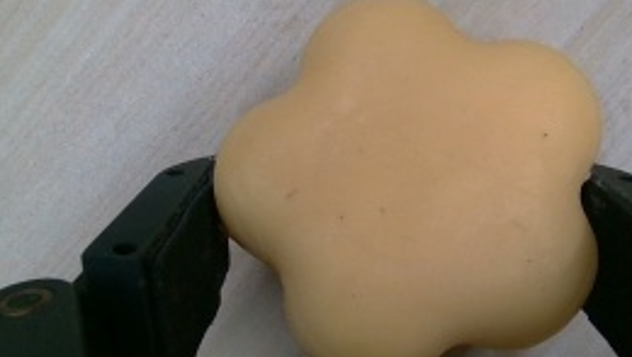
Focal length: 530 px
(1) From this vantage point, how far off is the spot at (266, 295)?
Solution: 12.0 cm.
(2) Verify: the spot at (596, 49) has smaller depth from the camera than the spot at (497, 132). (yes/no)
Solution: No.
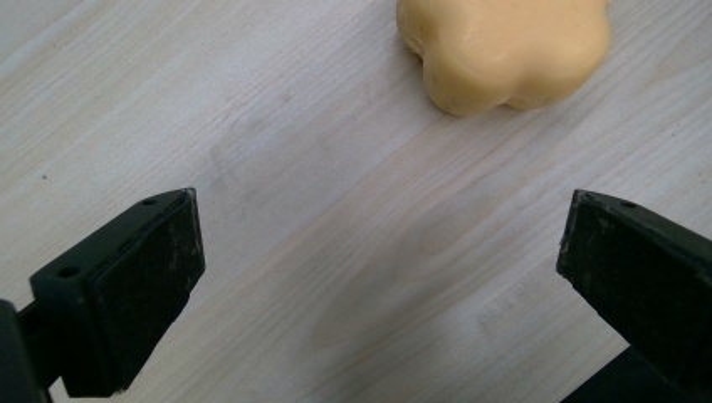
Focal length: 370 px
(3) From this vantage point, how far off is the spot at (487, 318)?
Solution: 13.2 cm.
